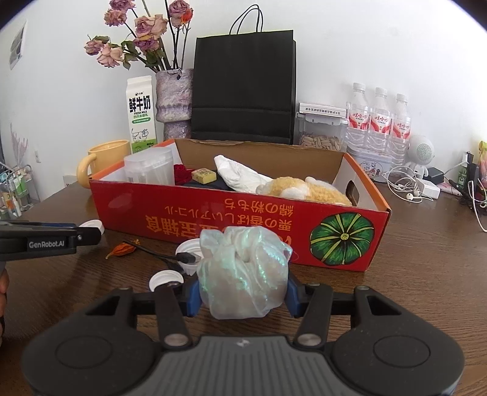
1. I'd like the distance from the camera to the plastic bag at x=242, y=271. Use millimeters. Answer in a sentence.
The estimated depth of the plastic bag at x=242, y=271 from the camera is 109 mm.
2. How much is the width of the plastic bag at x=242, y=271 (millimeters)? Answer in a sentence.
The plastic bag at x=242, y=271 is approximately 46 mm in width.
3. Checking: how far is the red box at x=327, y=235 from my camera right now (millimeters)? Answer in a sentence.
The estimated depth of the red box at x=327, y=235 from the camera is 191 mm.
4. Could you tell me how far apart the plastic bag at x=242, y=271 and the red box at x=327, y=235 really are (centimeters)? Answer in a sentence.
The direct distance between the plastic bag at x=242, y=271 and the red box at x=327, y=235 works out to 11.1 cm.
